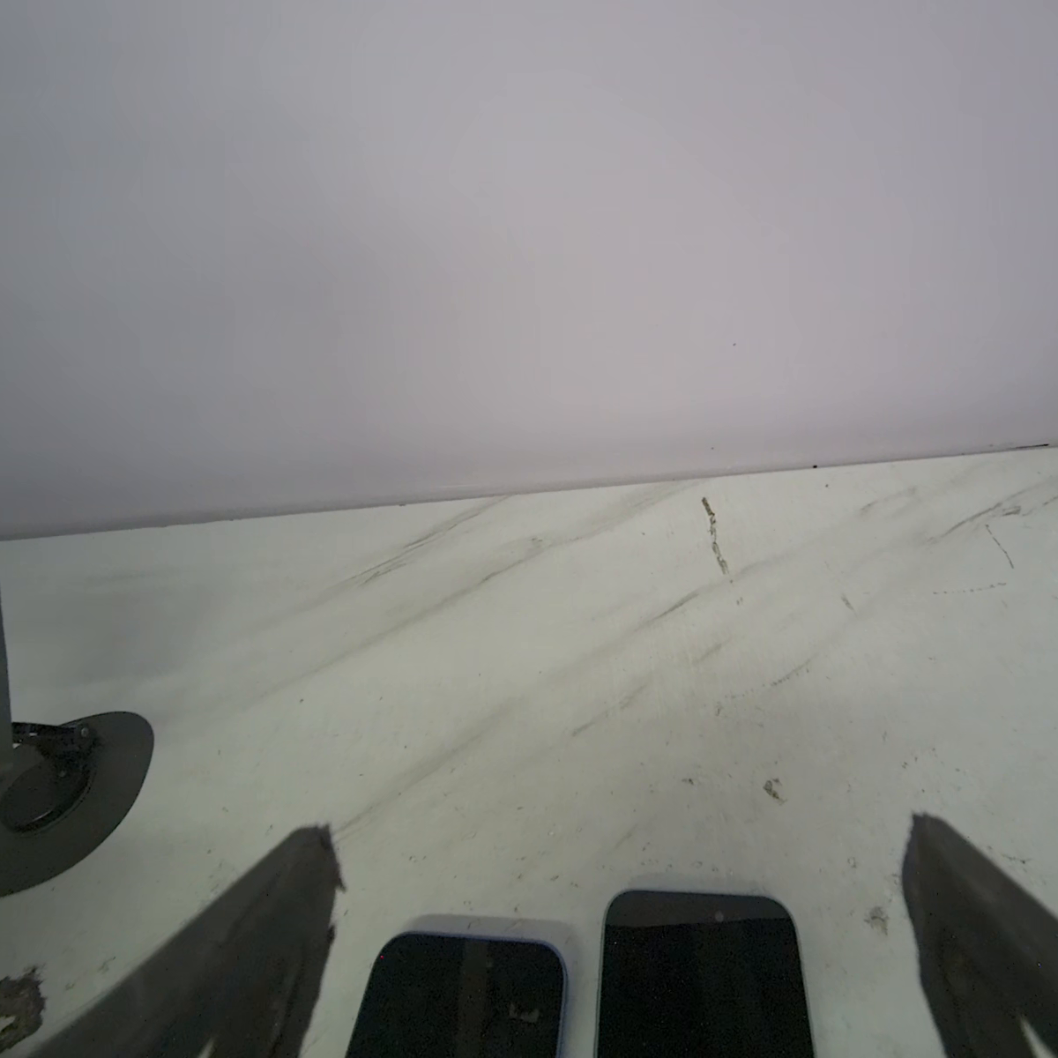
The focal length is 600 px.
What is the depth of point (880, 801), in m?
0.26
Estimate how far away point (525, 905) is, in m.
0.23
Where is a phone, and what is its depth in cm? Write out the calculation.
Position in the image: (704, 994)
Edge pixels: (600, 974), (800, 974)
Span in the image = 800 - 600 = 200 px
Actual span ≈ 6.9 cm
Depth = focal length × actual span / span in the image = 600 × 6.9 / 200 = 20.7 cm
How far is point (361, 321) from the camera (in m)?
0.39
